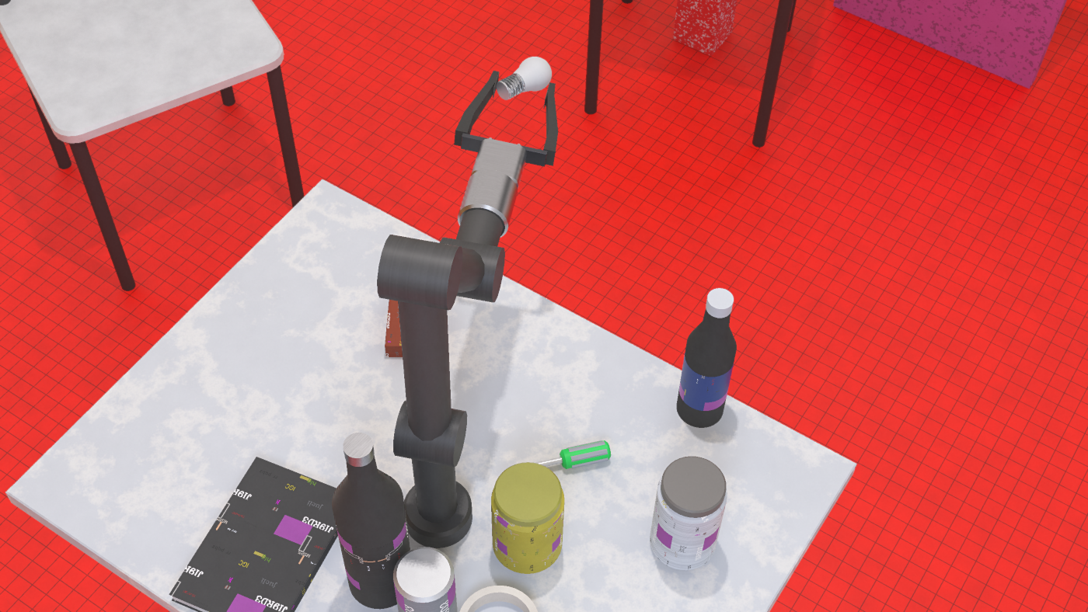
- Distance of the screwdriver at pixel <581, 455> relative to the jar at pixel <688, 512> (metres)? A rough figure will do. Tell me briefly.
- roughly 0.2 metres
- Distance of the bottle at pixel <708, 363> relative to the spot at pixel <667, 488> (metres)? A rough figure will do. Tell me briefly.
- roughly 0.2 metres
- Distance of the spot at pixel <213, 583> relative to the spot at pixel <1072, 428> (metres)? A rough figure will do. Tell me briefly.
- roughly 1.8 metres
